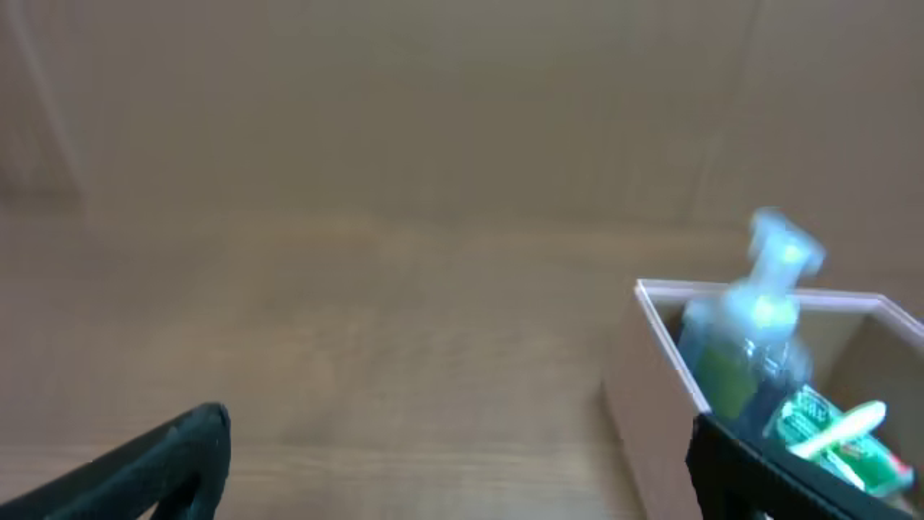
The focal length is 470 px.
### How much reach is still needed along the approach axis to get level with the box at pixel (653, 387)? Use centimeters. Leave out the unit.
15.7

### Looking at the gripper, is the box at pixel (653, 387) off to its left or its right?
right

